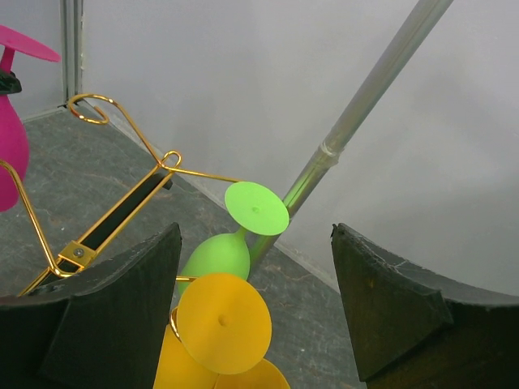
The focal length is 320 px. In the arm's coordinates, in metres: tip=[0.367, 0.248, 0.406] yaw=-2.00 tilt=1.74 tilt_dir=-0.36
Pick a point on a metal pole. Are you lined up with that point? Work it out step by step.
Metal pole: at (426, 14)
Going straight down, the gripper lands at: (196, 336)
Error right in the picture: about 0.088 m
Error up in the picture: about 0.147 m
Picture right, in the arm's axes = (cos(yaw), sin(yaw)) = (cos(-2.00), sin(-2.00)) = (-0.416, -0.909)
Picture up, in the arm's axes = (-sin(yaw), cos(yaw)) = (0.909, -0.416)
Move = error right * picture right + error up * picture up = 0.088 * (-0.416, -0.909) + 0.147 * (0.909, -0.416) = (0.097, -0.141) m
Target = tip + move = (0.367, 0.248) + (0.097, -0.141) = (0.464, 0.107) m
Length of the move = sqrt(0.097^2 + (-0.141)^2) = 0.171 m
Lined up (within 0.02 m)? 0.171 >= 0.02, so no
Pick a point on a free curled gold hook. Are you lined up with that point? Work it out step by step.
Free curled gold hook: at (160, 161)
Going straight down, the gripper lands at: (196, 336)
Error right in the picture: about -0.066 m
Error up in the picture: about 0.175 m
Picture right, in the arm's axes = (cos(yaw), sin(yaw)) = (cos(-2.00), sin(-2.00)) = (-0.416, -0.909)
Picture up, in the arm's axes = (-sin(yaw), cos(yaw)) = (0.909, -0.416)
Move = error right * picture right + error up * picture up = -0.066 * (-0.416, -0.909) + 0.175 * (0.909, -0.416) = (0.187, -0.013) m
Target = tip + move = (0.367, 0.248) + (0.187, -0.013) = (0.554, 0.235) m
Length of the move = sqrt(0.187^2 + (-0.013)^2) = 0.187 m
Lined up (within 0.02 m)? 0.187 >= 0.02, so no
